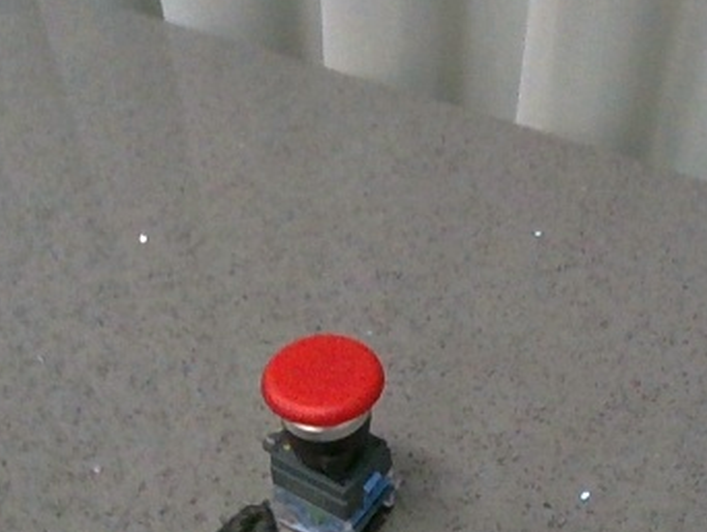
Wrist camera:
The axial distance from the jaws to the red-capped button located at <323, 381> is 5 in.
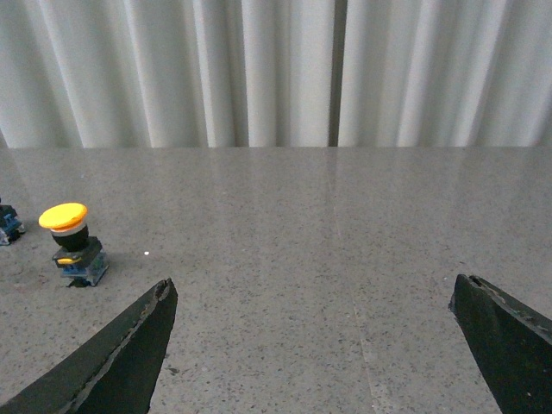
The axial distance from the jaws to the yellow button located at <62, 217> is 7 in.
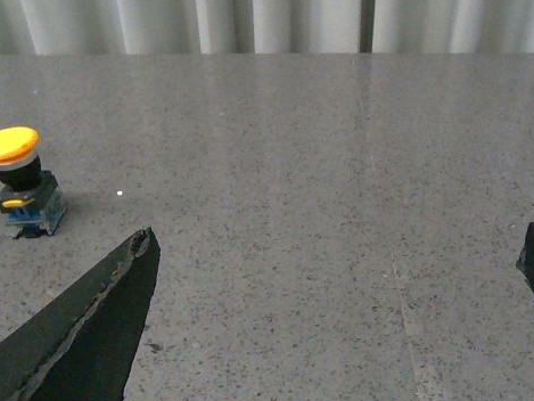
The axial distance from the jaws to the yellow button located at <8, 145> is 7 in.
